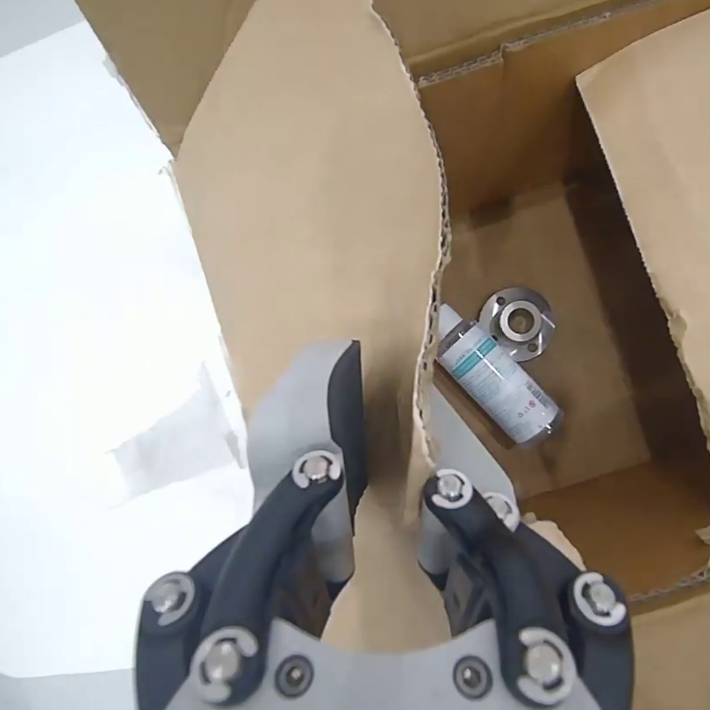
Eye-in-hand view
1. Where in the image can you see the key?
Not visible.
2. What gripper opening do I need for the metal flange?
5.2 cm.
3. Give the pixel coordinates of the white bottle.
column 497, row 378
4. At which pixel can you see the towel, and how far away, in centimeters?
No towel in view.
